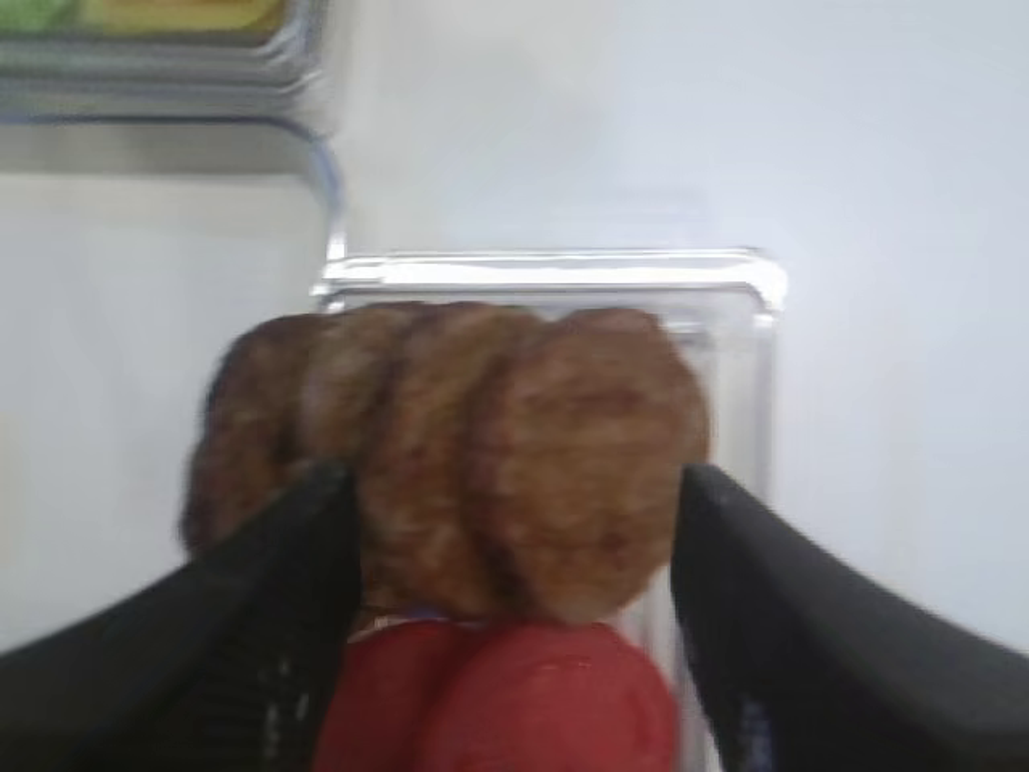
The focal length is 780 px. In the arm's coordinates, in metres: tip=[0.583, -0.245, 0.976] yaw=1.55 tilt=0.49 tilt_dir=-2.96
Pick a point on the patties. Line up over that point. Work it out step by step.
Patties: at (473, 459)
Spot straight below the gripper: (549, 487)
Error right in the image ≈ -0.019 m
Error up in the image ≈ 0.008 m
Image right, in the arm's axes = (cos(yaw), sin(yaw)) = (cos(1.55), sin(1.55)) = (0.021, 1.000)
Image up, in the arm's axes = (-sin(yaw), cos(yaw)) = (-1.000, 0.021)
Move = error right · image right + error up · image up = -0.019 · (0.021, 1.000) + 0.008 · (-1.000, 0.021) = (-0.008, -0.019) m
Target = tip + move = (0.583, -0.245) + (-0.008, -0.019) = (0.575, -0.264) m
Distance to move = √((-0.008)² + (-0.019)²) = 0.021 m
Lined up already (within 0.02 m)? 0.021 ≥ 0.02, so no
